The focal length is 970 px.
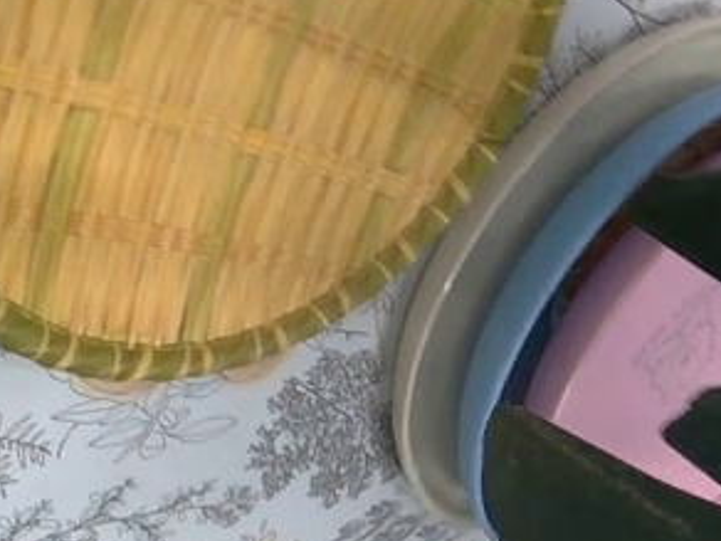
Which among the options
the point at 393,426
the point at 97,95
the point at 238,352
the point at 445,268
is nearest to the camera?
the point at 97,95

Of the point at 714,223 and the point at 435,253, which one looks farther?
the point at 435,253

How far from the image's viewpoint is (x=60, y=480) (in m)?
0.259

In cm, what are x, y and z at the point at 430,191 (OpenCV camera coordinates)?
(1.8, -2.1, 26.6)

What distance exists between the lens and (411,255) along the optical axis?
0.266 m

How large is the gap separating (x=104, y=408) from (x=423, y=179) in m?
0.106

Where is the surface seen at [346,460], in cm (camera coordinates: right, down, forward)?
(-0.5, 6.7, 34.1)

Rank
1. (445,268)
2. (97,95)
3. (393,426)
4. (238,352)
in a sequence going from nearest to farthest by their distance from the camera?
(97,95), (238,352), (445,268), (393,426)

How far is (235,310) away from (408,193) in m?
0.057

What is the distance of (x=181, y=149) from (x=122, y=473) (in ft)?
0.347

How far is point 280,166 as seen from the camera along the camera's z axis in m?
0.238

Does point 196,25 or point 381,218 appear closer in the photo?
point 196,25

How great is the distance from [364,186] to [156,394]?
8.1cm

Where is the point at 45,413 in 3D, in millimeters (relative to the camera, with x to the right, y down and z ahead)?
(-82, 37, 244)

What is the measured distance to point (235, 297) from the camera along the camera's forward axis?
0.243 metres

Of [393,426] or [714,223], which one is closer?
[714,223]

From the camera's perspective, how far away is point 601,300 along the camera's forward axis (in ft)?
0.979

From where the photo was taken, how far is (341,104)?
0.242m

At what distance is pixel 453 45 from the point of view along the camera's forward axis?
0.251 meters

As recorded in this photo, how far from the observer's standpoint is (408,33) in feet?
0.798

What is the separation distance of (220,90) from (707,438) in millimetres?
122

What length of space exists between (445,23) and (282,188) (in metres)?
0.057

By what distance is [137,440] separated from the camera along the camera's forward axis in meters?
0.270
